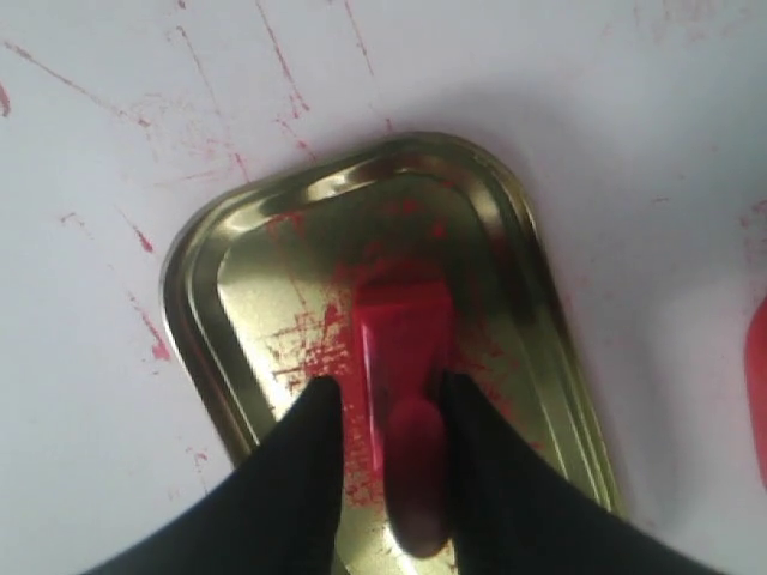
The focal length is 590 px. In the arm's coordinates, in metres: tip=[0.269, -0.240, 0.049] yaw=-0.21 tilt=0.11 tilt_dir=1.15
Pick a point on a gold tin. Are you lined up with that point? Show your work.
Gold tin: at (192, 300)
Spot straight below the gripper: (389, 417)
Offset right in the image ≈ -0.046 m
Offset up in the image ≈ 0.017 m
Image right, in the arm's axes = (cos(yaw), sin(yaw)) = (cos(-0.21), sin(-0.21)) = (0.978, -0.208)
Image up, in the arm's axes = (-sin(yaw), cos(yaw)) = (0.208, 0.978)
Move = offset right · image right + offset up · image up = -0.046 · (0.978, -0.208) + 0.017 · (0.208, 0.978) = (-0.041, 0.026) m
Goal = tip + move = (0.269, -0.240) + (-0.041, 0.026) = (0.228, -0.214) m
Distance to move = √((-0.041)² + 0.026²) = 0.049 m
Lined up (within 0.02 m)? 0.049 ≥ 0.02, so no
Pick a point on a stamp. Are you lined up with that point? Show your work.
Stamp: at (402, 330)
Spot straight below the gripper: (389, 417)
Offset right in the image ≈ 0.003 m
Offset up in the image ≈ 0.017 m
Image right, in the arm's axes = (cos(yaw), sin(yaw)) = (cos(-0.21), sin(-0.21)) = (0.978, -0.208)
Image up, in the arm's axes = (-sin(yaw), cos(yaw)) = (0.208, 0.978)
Move = offset right · image right + offset up · image up = 0.003 · (0.978, -0.208) + 0.017 · (0.208, 0.978) = (0.006, 0.016) m
Goal = tip + move = (0.269, -0.240) + (0.006, 0.016) = (0.275, -0.224) m
Distance to move = √(0.006² + 0.016²) = 0.017 m
Lined up (within 0.02 m)? 0.017 < 0.02, so yes
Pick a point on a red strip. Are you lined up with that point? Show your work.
Red strip: at (759, 371)
Spot straight below the gripper: (389, 417)
Offset right in the image ≈ 0.087 m
Offset up in the image ≈ 0.001 m
Image right, in the arm's axes = (cos(yaw), sin(yaw)) = (cos(-0.21), sin(-0.21)) = (0.978, -0.208)
Image up, in the arm's axes = (-sin(yaw), cos(yaw)) = (0.208, 0.978)
Move = offset right · image right + offset up · image up = 0.087 · (0.978, -0.208) + 0.001 · (0.208, 0.978) = (0.085, -0.017) m
Goal = tip + move = (0.269, -0.240) + (0.085, -0.017) = (0.354, -0.257) m
Distance to move = √(0.085² + (-0.017)²) = 0.087 m
Lined up (within 0.02 m)? 0.087 ≥ 0.02, so no
